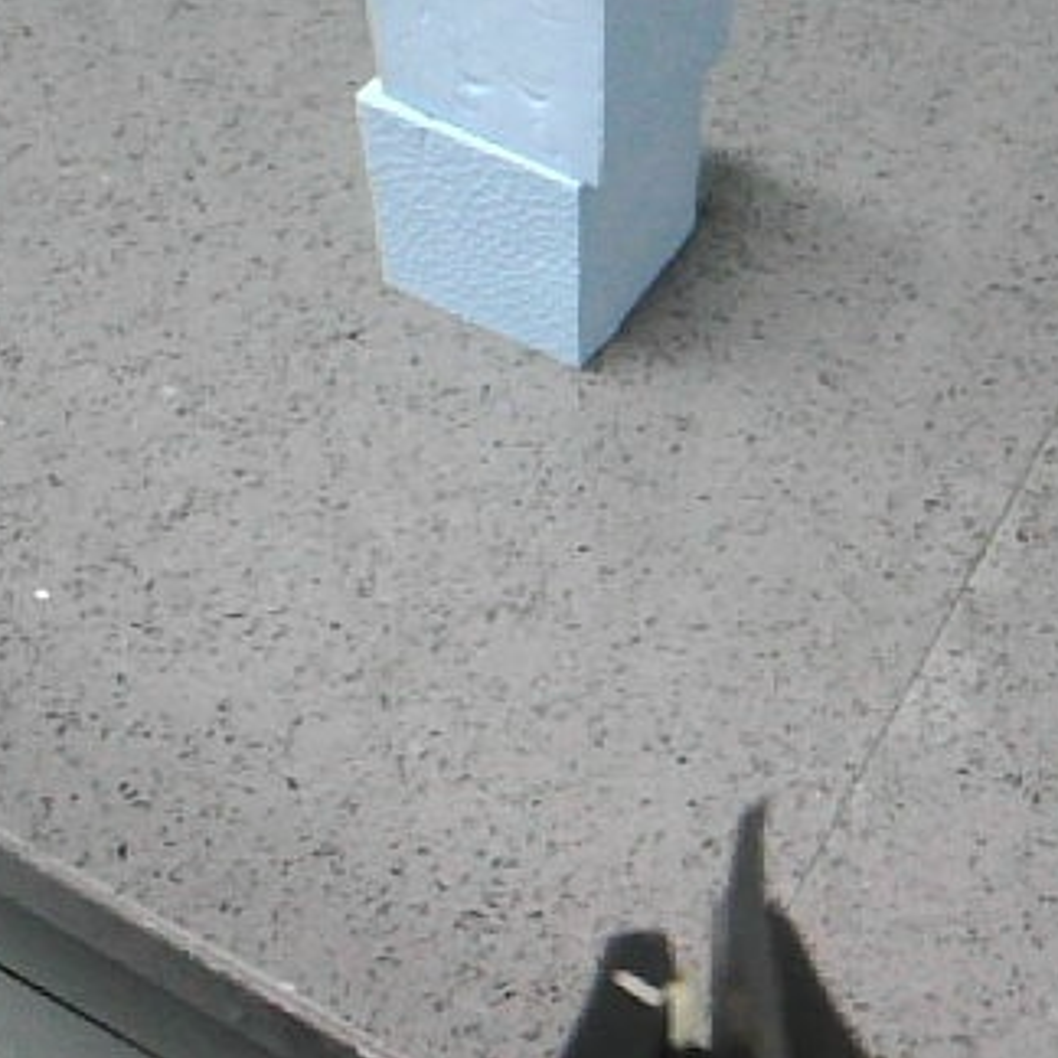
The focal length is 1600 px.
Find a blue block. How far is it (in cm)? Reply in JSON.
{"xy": [543, 256], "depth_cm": 37.8}
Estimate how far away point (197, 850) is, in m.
0.324
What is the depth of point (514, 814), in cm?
33.3
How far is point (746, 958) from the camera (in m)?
0.105
